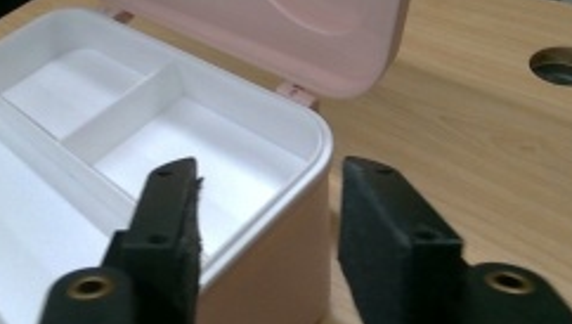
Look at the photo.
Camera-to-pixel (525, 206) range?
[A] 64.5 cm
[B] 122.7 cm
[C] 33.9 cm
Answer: [C]
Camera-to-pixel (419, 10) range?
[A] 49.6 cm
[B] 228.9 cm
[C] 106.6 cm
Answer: [A]
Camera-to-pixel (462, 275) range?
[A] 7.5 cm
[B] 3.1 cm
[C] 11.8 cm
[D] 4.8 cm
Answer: [A]
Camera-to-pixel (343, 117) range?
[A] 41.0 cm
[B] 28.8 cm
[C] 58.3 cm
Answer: [A]
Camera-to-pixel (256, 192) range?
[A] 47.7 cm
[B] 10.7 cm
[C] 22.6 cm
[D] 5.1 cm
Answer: [C]
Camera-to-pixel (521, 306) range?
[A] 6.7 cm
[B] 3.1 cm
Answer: [A]
